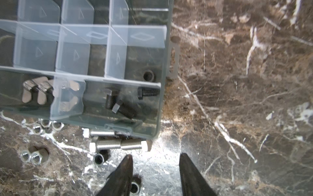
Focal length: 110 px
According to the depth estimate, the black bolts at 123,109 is 0.180 meters from the camera.
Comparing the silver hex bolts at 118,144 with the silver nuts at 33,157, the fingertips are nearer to the silver hex bolts.
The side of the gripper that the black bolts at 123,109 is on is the left.
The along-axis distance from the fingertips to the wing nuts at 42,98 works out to 0.119 meters.
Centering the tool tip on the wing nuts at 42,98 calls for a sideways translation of 0.207 meters to the left.
